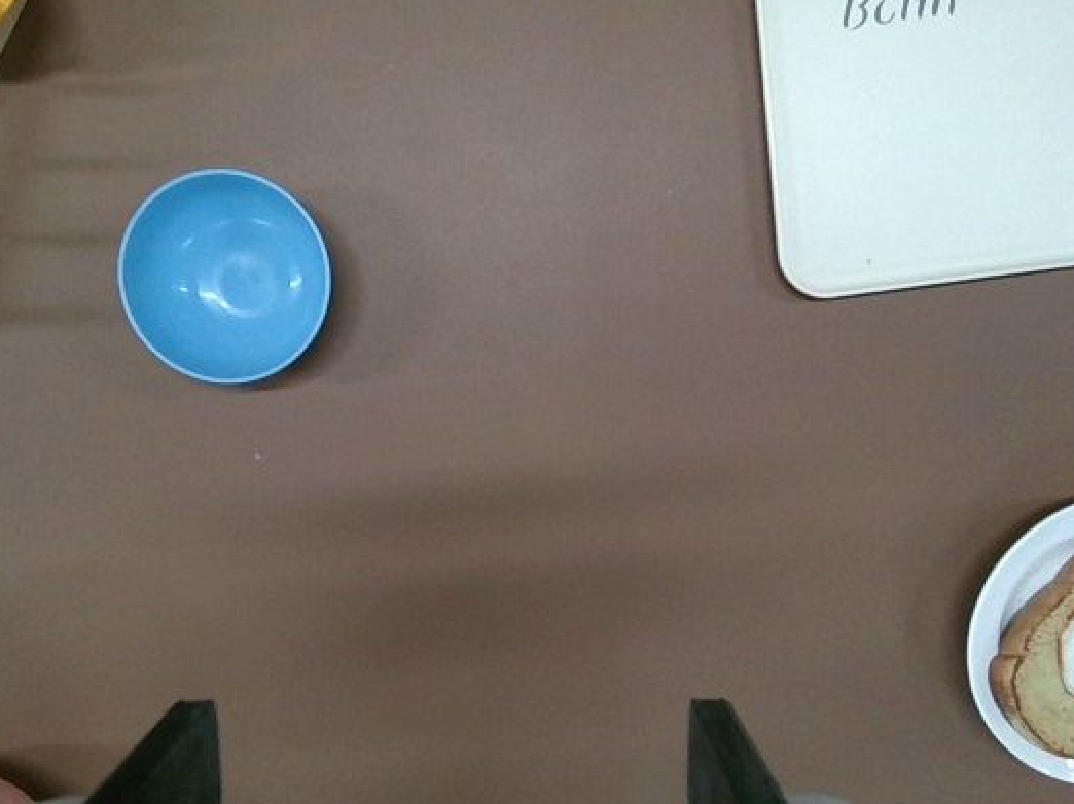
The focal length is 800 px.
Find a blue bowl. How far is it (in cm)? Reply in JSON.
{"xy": [223, 258], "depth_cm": 54.7}
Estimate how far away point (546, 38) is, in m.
0.542
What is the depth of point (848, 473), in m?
0.578
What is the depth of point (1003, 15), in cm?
54.0
